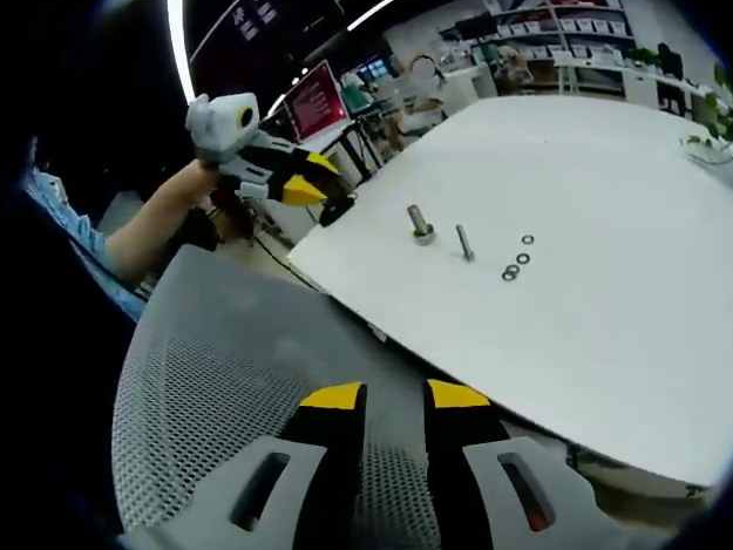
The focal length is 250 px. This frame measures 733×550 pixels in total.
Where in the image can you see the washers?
(513, 269)

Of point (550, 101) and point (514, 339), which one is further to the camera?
point (550, 101)

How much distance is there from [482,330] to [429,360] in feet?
0.232

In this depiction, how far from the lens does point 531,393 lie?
0.181m

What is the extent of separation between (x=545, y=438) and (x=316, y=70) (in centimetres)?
105.7

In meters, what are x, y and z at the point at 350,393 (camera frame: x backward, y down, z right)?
(-0.093, 0.048, -0.007)

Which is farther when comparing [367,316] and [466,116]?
[466,116]

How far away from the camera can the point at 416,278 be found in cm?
36.6

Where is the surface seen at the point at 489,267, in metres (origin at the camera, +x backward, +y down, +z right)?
(-0.309, -0.010, 0.167)

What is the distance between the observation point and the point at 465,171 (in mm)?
508

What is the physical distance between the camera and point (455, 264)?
345 mm

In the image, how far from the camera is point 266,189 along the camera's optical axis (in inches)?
9.65

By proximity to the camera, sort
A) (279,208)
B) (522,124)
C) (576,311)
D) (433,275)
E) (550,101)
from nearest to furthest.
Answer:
1. (576,311)
2. (433,275)
3. (522,124)
4. (550,101)
5. (279,208)

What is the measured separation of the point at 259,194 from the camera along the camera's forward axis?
251 millimetres

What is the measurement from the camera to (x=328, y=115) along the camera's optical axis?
2.412 feet

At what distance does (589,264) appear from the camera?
22.1cm

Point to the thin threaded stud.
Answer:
(466, 243)

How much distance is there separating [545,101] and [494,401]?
3.691 ft

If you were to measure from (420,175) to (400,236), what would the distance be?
0.246 meters
